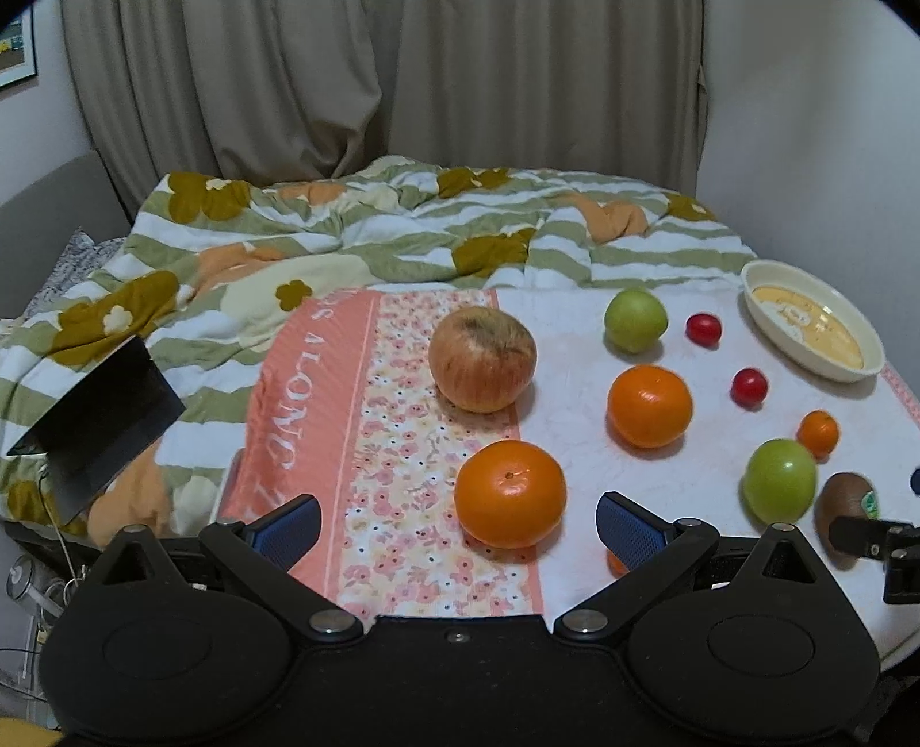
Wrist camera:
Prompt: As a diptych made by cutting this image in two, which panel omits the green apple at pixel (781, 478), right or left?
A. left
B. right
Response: A

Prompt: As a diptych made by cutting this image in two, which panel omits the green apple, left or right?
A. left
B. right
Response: A

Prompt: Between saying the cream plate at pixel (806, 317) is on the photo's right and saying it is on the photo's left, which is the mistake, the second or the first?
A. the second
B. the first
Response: A

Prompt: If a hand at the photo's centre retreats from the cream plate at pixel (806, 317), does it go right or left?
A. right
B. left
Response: B

